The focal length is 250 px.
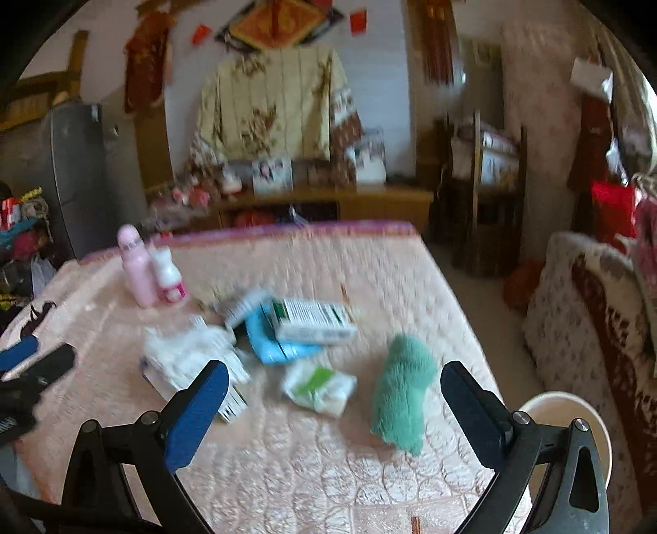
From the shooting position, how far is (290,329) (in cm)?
28.8

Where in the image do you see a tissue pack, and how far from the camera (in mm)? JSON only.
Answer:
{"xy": [318, 386], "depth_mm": 253}

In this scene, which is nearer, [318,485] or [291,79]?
[318,485]

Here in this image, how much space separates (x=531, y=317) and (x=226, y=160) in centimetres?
182.3

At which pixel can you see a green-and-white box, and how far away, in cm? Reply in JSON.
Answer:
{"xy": [314, 323], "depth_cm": 30.1}

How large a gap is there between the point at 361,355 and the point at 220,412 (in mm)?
183

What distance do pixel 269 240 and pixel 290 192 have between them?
2.836ft

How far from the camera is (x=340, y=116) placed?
1.165m

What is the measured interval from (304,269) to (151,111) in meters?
1.944

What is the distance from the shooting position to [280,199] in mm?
1339

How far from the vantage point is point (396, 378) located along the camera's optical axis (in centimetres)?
23.0

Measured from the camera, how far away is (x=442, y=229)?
157.5cm

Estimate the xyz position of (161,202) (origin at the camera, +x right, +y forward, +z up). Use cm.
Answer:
(-108.9, 129.4, 57.1)

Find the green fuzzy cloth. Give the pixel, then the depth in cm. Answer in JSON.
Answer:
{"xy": [403, 390], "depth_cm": 21.9}

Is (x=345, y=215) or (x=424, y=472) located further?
(x=345, y=215)

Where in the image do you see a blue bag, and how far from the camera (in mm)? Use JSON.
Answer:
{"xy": [279, 347], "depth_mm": 293}

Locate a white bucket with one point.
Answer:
[569,415]

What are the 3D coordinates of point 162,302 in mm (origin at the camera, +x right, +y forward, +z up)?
(-336, 429, -24)

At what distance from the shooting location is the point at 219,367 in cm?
10.0

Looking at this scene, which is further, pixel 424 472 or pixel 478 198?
pixel 478 198

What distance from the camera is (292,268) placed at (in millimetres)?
517

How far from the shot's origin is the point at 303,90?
1.124 metres

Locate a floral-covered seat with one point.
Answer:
(587,329)
